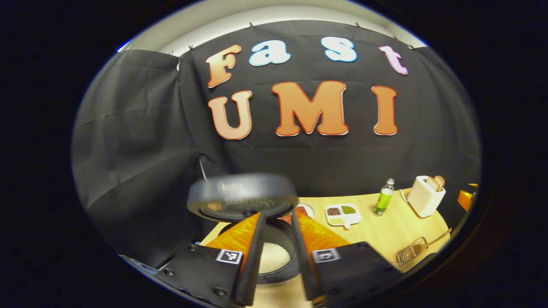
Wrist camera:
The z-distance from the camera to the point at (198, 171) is 97.8 cm.
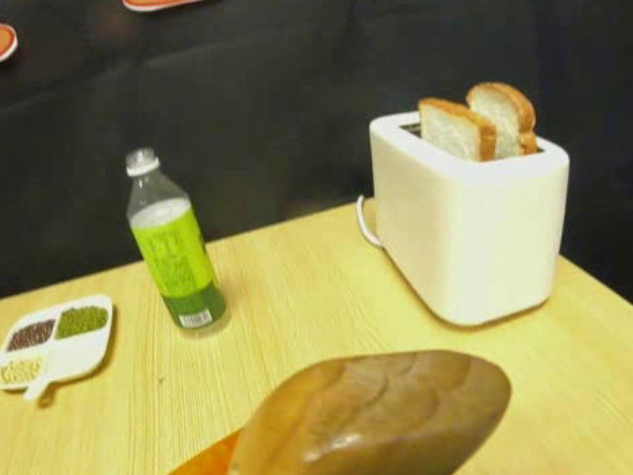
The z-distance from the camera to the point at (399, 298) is 43.1 cm.
